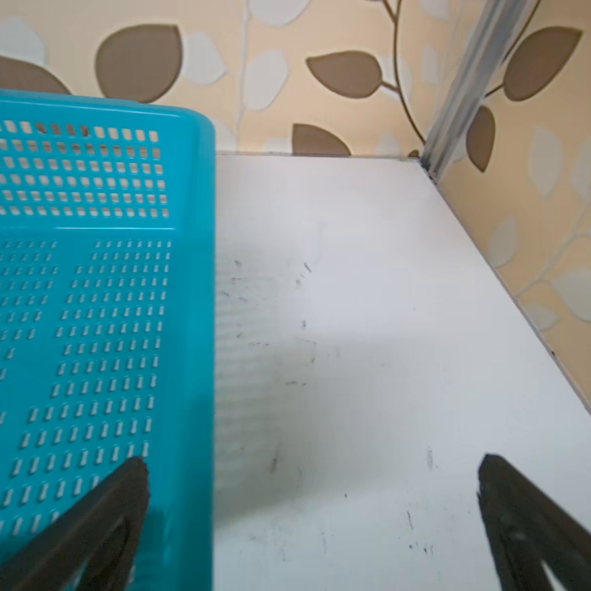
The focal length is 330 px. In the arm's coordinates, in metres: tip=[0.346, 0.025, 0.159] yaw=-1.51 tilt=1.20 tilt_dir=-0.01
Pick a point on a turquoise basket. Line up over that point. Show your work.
Turquoise basket: pixel (21, 212)
Where the gripper would land: (269, 543)
Error right in the picture ≈ -0.245 m
Error up in the picture ≈ 0.224 m
Picture right, in the arm's axes = (cos(yaw), sin(yaw)) = (cos(-1.51), sin(-1.51)) = (0.061, -0.998)
Picture up, in the arm's axes = (-sin(yaw), cos(yaw)) = (0.998, 0.061)
Move = error right × picture right + error up × picture up = -0.245 × (0.061, -0.998) + 0.224 × (0.998, 0.061) = (0.209, 0.258) m
Target = tip + move = (0.346, 0.025) + (0.209, 0.258) = (0.555, 0.283) m
Distance to move = √(0.209² + 0.258²) = 0.332 m
Lined up to begin with (within 0.02 m)? 0.332 ≥ 0.02, so no
